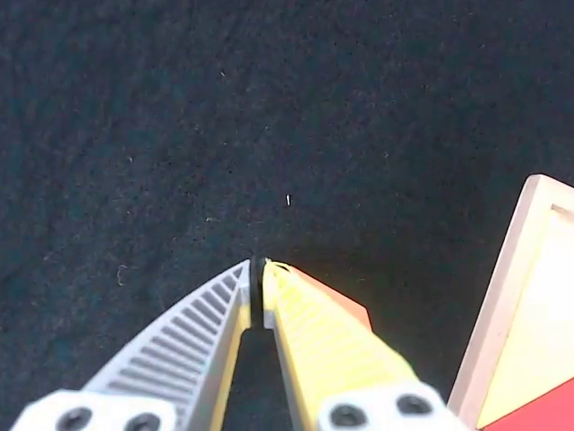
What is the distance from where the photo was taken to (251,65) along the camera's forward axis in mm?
166

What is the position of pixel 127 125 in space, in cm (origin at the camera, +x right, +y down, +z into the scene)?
(-6.2, -3.5, 15.9)

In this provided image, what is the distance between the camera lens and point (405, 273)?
0.581ft

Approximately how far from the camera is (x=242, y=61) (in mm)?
166

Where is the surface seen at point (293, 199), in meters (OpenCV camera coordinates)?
(0.003, -0.007, 0.169)

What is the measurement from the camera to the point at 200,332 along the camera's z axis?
9.7 cm

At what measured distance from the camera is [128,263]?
0.158 meters

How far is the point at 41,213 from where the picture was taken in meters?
0.154

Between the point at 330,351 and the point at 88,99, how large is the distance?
0.426 feet

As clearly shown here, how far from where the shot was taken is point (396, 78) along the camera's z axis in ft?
0.578

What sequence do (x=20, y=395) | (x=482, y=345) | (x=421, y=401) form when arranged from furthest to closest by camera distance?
(x=482, y=345) > (x=20, y=395) > (x=421, y=401)

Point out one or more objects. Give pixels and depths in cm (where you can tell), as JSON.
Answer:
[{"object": "orange parallelogram", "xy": [346, 305]}, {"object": "black bench", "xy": [133, 106], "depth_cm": 15.9}]

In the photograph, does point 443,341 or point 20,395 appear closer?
point 20,395

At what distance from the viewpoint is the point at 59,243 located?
15.5 cm

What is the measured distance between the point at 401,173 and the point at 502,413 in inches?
4.36

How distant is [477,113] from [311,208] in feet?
0.278

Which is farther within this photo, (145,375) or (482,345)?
(482,345)

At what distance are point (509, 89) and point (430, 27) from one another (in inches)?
1.75
